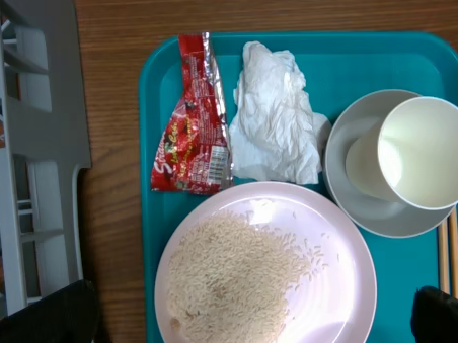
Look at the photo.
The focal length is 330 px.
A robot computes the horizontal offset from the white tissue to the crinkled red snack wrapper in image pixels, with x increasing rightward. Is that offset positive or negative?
negative
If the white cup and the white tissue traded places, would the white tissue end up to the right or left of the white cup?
right
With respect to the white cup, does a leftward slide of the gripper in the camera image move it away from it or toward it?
away from it
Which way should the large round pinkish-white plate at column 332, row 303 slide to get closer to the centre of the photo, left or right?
left
